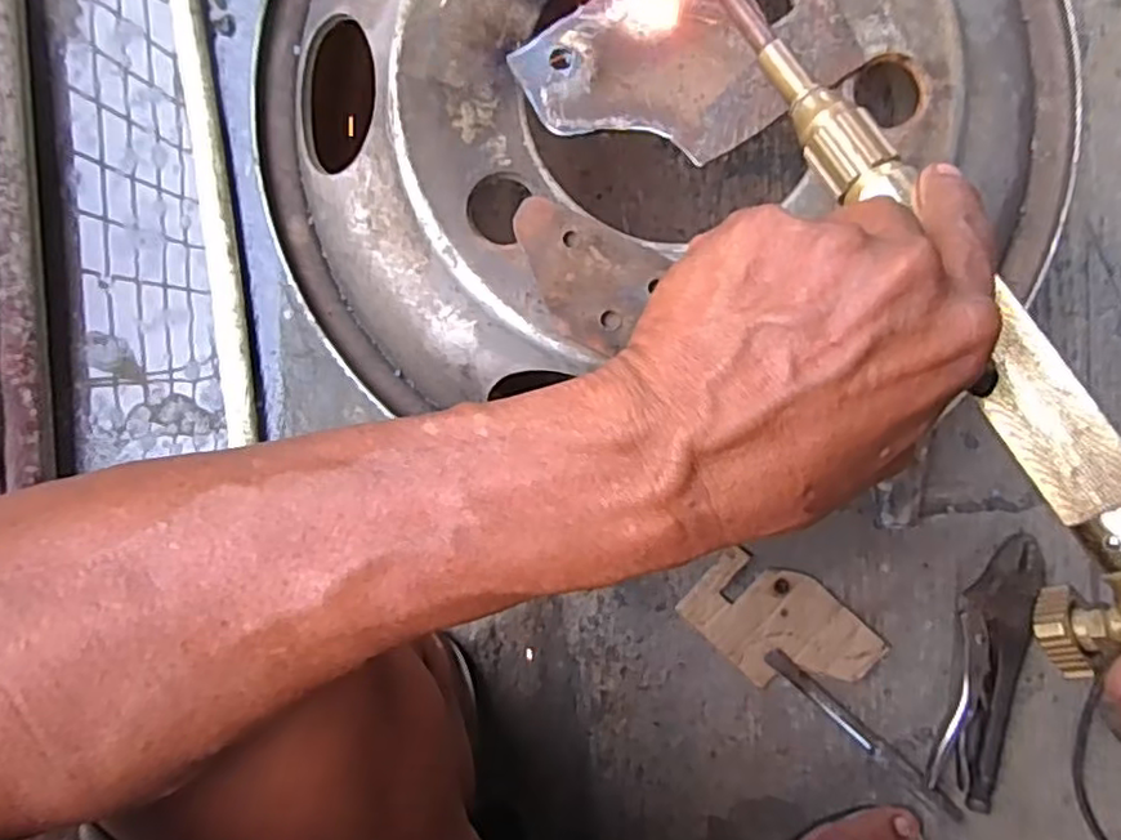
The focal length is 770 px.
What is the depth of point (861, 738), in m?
0.604
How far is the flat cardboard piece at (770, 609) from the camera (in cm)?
60.3
